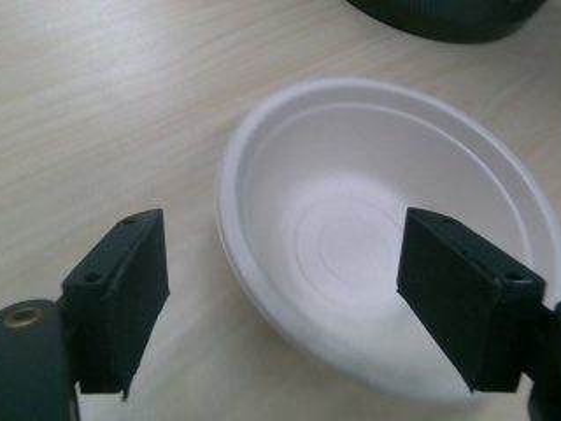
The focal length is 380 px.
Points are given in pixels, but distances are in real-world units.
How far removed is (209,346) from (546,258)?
15.5cm

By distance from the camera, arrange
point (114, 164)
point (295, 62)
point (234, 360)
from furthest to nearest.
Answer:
1. point (295, 62)
2. point (114, 164)
3. point (234, 360)

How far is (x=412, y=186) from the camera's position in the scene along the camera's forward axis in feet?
0.686

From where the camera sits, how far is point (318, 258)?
0.182m

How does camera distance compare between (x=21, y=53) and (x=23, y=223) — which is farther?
(x=21, y=53)

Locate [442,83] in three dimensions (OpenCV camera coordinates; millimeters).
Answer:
(110, -87, 270)

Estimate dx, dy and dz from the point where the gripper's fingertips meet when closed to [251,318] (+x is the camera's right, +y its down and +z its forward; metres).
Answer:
(-0.012, 0.039, 0.049)

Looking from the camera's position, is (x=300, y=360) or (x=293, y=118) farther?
(x=293, y=118)

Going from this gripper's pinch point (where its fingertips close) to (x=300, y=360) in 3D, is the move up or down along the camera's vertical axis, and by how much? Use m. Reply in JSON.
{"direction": "down", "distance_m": 0.054}

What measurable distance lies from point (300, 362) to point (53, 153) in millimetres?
154

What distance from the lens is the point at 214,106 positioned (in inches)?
8.57

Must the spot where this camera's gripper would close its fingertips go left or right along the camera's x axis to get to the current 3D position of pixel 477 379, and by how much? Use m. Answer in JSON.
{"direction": "right", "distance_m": 0.039}

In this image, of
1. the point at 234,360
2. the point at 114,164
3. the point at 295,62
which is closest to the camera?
the point at 234,360

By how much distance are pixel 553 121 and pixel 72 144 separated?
302 millimetres

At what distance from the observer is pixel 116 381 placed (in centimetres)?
6.8

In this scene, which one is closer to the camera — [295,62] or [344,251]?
[344,251]

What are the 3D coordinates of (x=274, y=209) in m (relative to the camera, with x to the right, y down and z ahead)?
(-0.003, 0.000, 0.185)

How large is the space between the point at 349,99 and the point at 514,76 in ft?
0.530

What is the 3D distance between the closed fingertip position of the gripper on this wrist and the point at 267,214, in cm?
6.8

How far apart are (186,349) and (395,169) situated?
14.0 cm

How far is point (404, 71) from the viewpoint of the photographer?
0.268 metres

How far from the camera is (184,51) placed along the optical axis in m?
0.235

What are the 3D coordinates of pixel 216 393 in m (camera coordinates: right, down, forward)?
(-0.025, 0.071, 0.145)

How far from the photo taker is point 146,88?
8.41 inches

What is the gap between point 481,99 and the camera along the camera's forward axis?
0.882 feet

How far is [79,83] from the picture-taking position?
8.11 inches

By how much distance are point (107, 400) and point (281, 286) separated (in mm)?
82
